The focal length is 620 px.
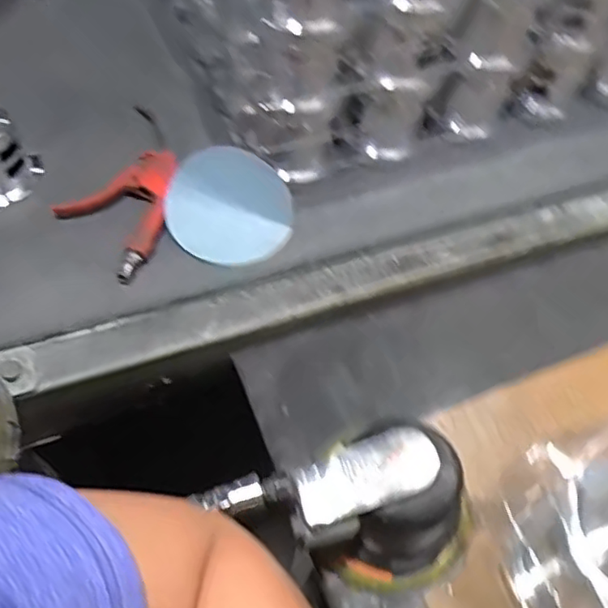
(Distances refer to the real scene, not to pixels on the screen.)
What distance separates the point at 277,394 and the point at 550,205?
0.350 meters

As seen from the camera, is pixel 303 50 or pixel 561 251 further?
pixel 561 251

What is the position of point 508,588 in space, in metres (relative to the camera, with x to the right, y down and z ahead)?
(0.140, 0.196, 0.431)

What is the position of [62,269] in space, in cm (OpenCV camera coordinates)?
(-24.0, -3.4, 61.6)

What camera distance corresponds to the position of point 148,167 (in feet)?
1.957

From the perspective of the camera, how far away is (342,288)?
1.813ft

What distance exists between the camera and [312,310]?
0.533 m

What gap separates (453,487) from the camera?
384 mm

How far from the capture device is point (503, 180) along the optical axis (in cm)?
64.1

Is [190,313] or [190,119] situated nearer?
[190,313]

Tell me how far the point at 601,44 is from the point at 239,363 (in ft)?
1.749

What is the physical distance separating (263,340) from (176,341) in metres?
0.072

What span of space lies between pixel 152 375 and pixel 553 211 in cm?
42.3

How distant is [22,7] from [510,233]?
65.9 centimetres

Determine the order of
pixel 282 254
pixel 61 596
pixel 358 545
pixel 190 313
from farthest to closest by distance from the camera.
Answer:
pixel 282 254 → pixel 190 313 → pixel 358 545 → pixel 61 596

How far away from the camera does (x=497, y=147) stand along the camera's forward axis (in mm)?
657

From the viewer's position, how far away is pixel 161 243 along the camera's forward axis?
0.561 m

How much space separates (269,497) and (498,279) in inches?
11.89

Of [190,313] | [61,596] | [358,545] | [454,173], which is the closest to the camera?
[61,596]

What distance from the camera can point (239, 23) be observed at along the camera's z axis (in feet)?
2.047

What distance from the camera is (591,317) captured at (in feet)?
1.850

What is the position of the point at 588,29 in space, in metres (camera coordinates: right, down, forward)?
(0.286, -0.276, 0.626)

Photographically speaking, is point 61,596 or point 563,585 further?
point 563,585
